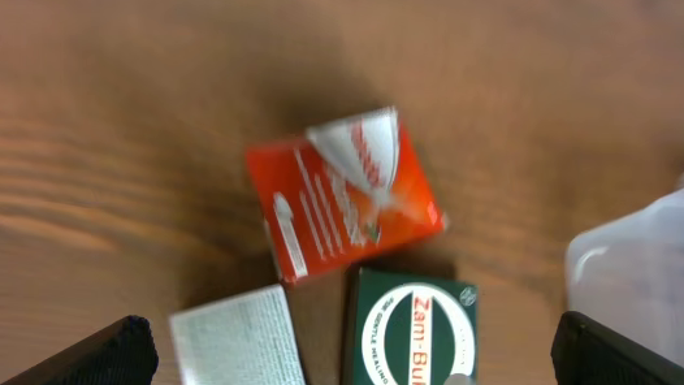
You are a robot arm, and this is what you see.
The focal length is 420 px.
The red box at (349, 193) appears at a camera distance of 8.1 in.
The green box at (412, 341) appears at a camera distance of 7.8 in.
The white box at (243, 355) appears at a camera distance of 7.1 in.
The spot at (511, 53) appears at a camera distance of 11.6 in.
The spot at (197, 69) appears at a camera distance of 9.7 in.
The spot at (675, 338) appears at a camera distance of 6.8 in.
